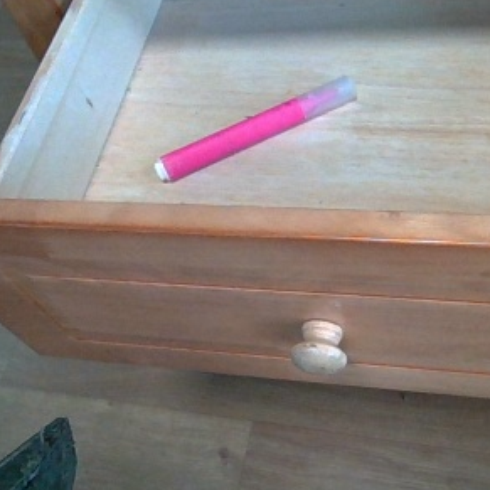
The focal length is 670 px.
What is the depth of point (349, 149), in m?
0.398
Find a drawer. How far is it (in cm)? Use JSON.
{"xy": [315, 229], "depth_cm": 23.7}
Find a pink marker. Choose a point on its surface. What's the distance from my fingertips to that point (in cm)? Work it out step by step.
Where the fingertips would meet: at (335, 436), depth ≈ 10.0 cm
Pink marker: at (248, 132), depth ≈ 40.8 cm
Forward = object depth − fingertip depth = 40.8 − 10.0 = 30.8 cm
Right of the fingertips ≈ -2.9 cm
Down from the fingertips ≈ -11.6 cm
Total distance = √(forward² + right² + down²) = √(30.8² + (-2.9)² + (-11.6)²) = 33.0 cm
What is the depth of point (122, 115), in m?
0.448
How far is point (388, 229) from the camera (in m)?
0.232
